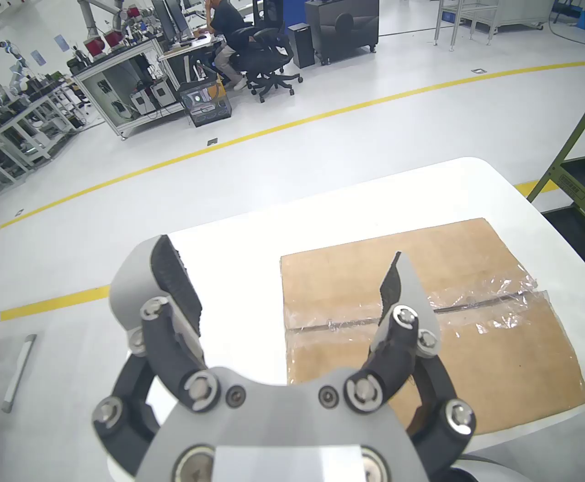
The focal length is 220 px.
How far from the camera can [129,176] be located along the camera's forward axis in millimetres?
2270

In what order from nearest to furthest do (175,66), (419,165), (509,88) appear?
(419,165) < (509,88) < (175,66)

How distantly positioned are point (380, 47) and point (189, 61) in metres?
2.590

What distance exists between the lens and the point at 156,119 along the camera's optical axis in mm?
3023

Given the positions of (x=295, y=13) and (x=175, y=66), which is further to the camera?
(x=295, y=13)

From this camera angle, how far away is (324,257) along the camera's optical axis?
32.9cm

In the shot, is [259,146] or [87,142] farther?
[87,142]

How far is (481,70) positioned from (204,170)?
304.1 cm

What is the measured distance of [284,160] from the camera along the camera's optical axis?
1.823 metres

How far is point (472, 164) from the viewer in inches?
22.63

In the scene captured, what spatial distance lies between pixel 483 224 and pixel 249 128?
241.2 cm

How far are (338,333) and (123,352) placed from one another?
4.580 ft

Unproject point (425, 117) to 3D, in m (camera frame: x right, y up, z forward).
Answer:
(1.171, 1.046, 1.756)

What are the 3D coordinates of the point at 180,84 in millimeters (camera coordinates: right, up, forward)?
(-1259, 1913, 2525)

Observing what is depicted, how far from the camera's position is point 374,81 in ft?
7.644

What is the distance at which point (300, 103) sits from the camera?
2.364 meters

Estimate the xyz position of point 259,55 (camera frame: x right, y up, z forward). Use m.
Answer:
(-0.293, 2.107, 2.356)

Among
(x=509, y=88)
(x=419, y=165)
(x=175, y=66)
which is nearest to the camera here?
(x=419, y=165)

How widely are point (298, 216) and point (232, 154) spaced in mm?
1731

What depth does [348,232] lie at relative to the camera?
0.545 m

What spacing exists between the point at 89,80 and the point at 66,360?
3081 millimetres

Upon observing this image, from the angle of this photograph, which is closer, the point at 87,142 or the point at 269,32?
the point at 269,32

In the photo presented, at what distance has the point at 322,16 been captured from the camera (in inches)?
97.48
